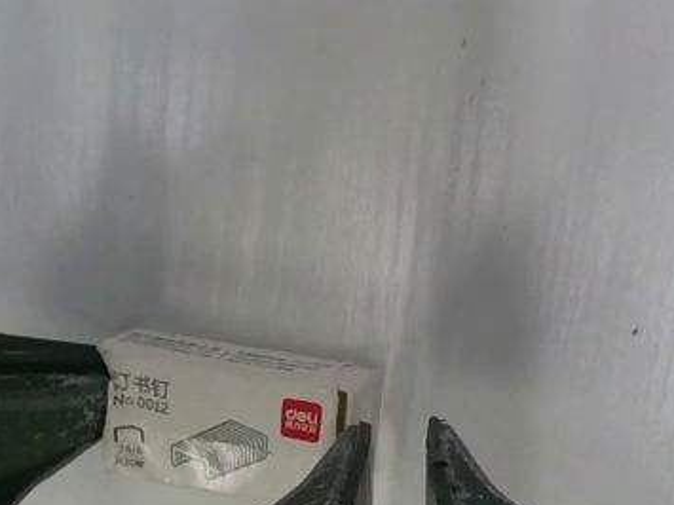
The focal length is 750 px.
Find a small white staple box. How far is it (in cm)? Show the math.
Location: (213, 416)
Opposite edges: (219, 491), (242, 347)
Apparent size = √((242 - 219)² + (491 - 347)²) = 146 px
True size ≈ 3.1 cm
Distance = focal length × true size / apparent size = 750 × 3.1 / 146 = 15.9 cm
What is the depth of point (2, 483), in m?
0.145
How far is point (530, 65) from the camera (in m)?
0.144
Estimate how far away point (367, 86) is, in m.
0.151
